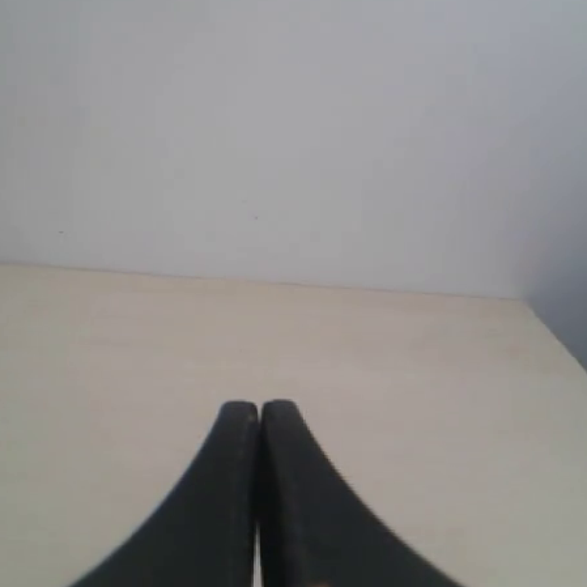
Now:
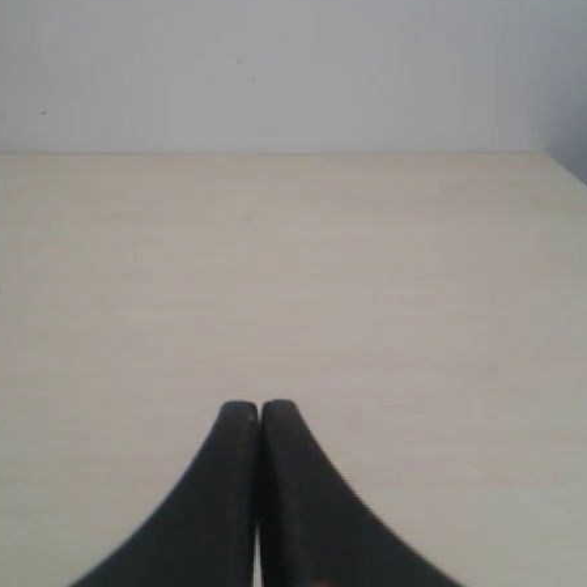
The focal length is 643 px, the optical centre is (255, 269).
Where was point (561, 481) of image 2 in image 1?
out of view
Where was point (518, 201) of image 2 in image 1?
[495, 353]
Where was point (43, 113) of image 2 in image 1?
[62, 233]
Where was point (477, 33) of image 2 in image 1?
[463, 195]
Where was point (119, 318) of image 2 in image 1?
[115, 458]
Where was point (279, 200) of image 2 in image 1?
[272, 336]
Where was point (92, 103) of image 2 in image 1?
[107, 229]
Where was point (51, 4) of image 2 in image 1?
[81, 144]
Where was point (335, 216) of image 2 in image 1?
[323, 357]
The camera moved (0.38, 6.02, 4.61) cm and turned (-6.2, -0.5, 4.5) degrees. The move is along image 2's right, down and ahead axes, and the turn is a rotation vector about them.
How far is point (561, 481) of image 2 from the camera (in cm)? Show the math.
Match in image 1: out of view, so can't triangulate
Depth by eye ≈ 34.2 cm
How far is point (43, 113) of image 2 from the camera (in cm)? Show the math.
Match in image 1: (62, 233)
Lens distortion: small
Corrected for the turn = (62, 233) rotated by (6.2, 0.5, -4.5) degrees = (61, 178)
Parallax in y = 178 − 113 = 65 px
Pixels from centre = 178 − 269 = -91 px
Depth = (focal length × move down − pixels from centre × move ahead) / parallax = (643 × 6.02 − (-91) × 4.61) / 65 = (3870.86 − (-419.51)) / 65 = 4290.37 / 65 = 66.0 cm
